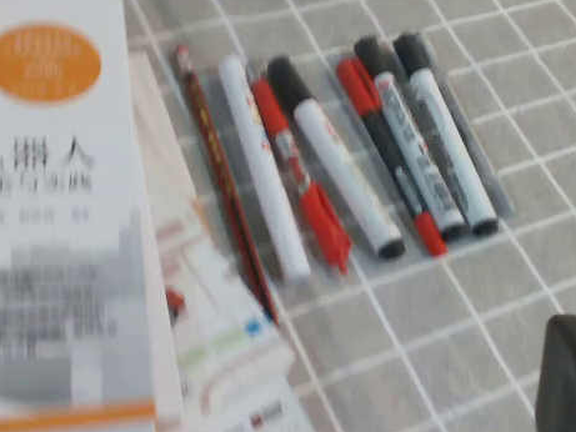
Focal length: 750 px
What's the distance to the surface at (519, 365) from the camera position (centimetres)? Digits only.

38.2

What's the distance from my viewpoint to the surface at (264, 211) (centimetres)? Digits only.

39.7

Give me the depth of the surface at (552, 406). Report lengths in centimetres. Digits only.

10.9

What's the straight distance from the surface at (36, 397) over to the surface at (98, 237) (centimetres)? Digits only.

6.9

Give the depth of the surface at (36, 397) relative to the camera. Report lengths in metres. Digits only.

0.279

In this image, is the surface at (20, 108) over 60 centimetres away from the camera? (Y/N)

N

